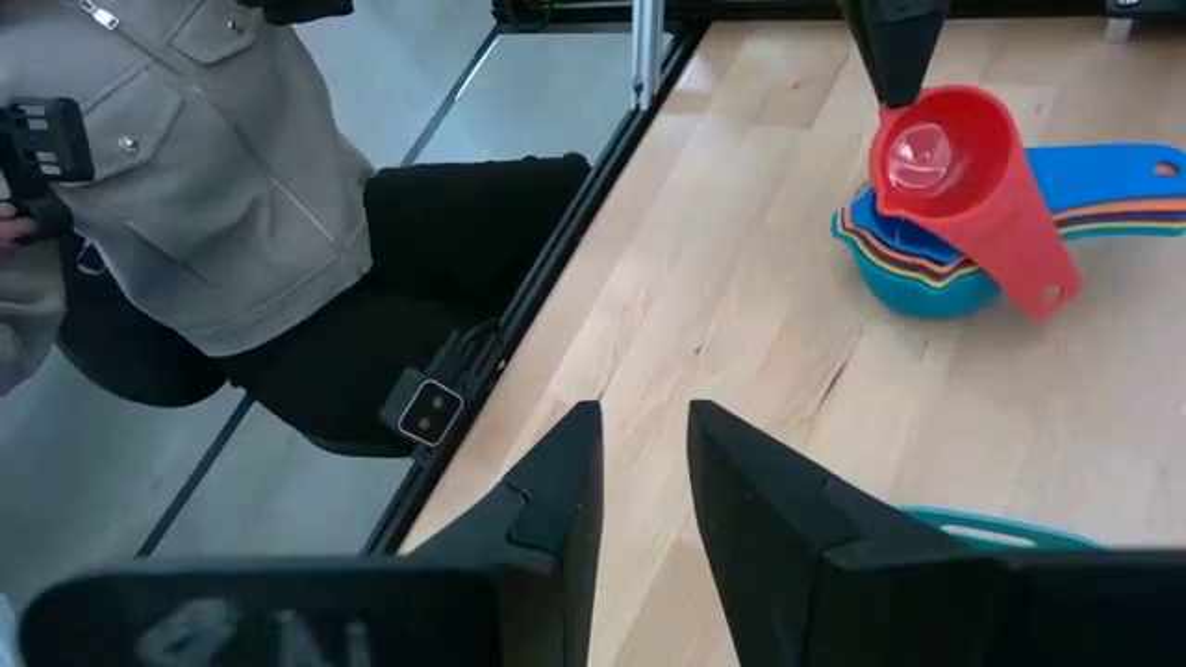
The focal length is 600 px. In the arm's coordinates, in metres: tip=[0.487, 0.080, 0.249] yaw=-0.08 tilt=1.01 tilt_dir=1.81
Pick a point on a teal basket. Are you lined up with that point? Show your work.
Teal basket: pixel (986, 530)
Spot straight below the gripper: (835, 611)
Offset right in the picture ≈ 0.072 m
Offset up in the picture ≈ 0.021 m
Picture right, in the arm's axes = (cos(yaw), sin(yaw)) = (cos(-0.08), sin(-0.08)) = (0.997, -0.080)
Picture up, in the arm's axes = (-sin(yaw), cos(yaw)) = (0.080, 0.997)
Move = offset right · picture right + offset up · picture up = 0.072 · (0.997, -0.080) + 0.021 · (0.080, 0.997) = (0.073, 0.015) m
Goal = tip + move = (0.487, 0.080) + (0.073, 0.015) = (0.560, 0.095) m
Distance to move = √(0.073² + 0.015²) = 0.075 m
Lined up (within 0.02 m)? 0.075 ≥ 0.02, so no
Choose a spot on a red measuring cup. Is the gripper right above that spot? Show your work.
Red measuring cup: pixel (949, 167)
Spot straight below the gripper: (835, 611)
Offset right in the picture ≈ 0.099 m
Offset up in the picture ≈ 0.169 m
Picture right, in the arm's axes = (cos(yaw), sin(yaw)) = (cos(-0.08), sin(-0.08)) = (0.997, -0.080)
Picture up, in the arm's axes = (-sin(yaw), cos(yaw)) = (0.080, 0.997)
Move = offset right · picture right + offset up · picture up = 0.099 · (0.997, -0.080) + 0.169 · (0.080, 0.997) = (0.112, 0.161) m
Goal = tip + move = (0.487, 0.080) + (0.112, 0.161) = (0.599, 0.241) m
Distance to move = √(0.112² + 0.161²) = 0.196 m
Lined up (within 0.02 m)? 0.196 ≥ 0.02, so no
